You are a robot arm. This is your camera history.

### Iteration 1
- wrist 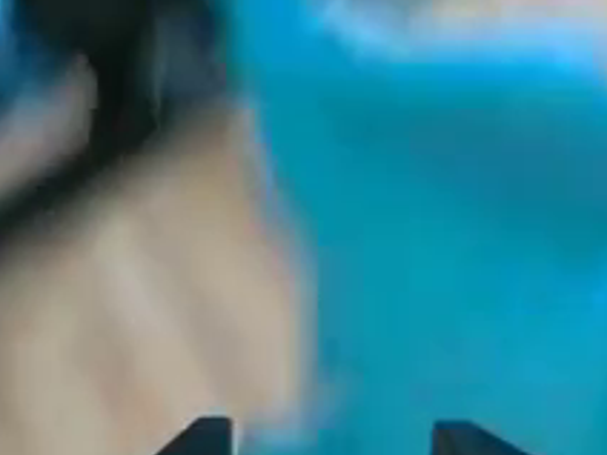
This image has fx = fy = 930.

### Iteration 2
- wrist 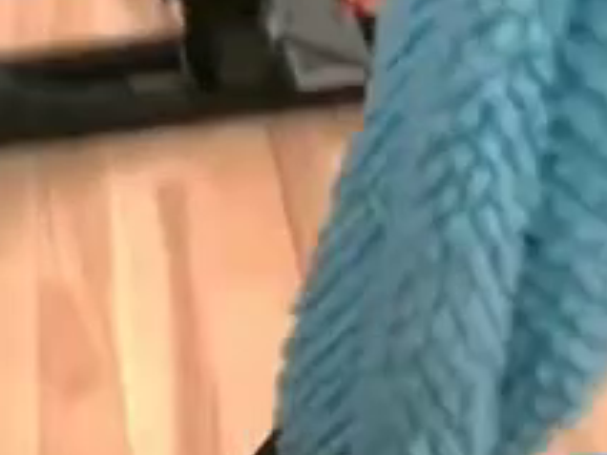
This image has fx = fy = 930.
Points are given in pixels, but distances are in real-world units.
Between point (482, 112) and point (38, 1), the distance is 65.4 cm.
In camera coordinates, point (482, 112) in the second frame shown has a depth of 7.2 cm.
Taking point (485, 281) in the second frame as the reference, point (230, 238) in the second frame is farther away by 44.3 cm.
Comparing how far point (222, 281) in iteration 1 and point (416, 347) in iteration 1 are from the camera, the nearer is point (416, 347) in iteration 1.
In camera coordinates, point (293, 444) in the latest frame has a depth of 8.5 cm.
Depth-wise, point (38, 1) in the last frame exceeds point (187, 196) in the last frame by 13.5 cm.
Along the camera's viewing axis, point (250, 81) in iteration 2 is 57.7 cm out.
